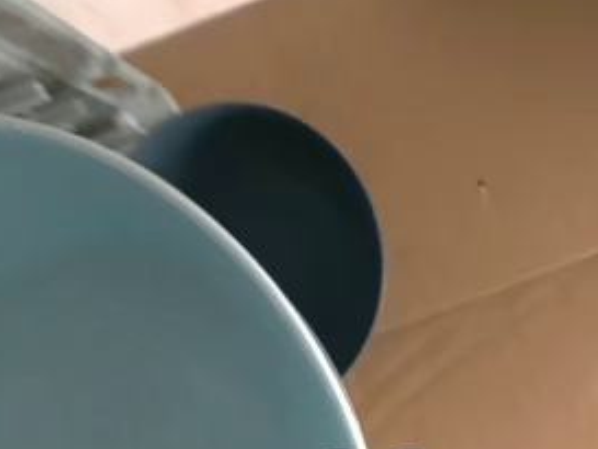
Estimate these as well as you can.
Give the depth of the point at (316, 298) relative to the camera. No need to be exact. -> About 46 centimeters.
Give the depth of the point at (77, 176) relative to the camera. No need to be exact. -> About 11 centimeters.
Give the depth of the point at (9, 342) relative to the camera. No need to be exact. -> About 13 centimeters.
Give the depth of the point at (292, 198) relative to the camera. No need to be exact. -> About 48 centimeters.
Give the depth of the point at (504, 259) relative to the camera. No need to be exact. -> About 78 centimeters.
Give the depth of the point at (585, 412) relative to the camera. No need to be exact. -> About 76 centimeters.
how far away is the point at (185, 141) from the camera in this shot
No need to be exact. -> About 47 centimeters.
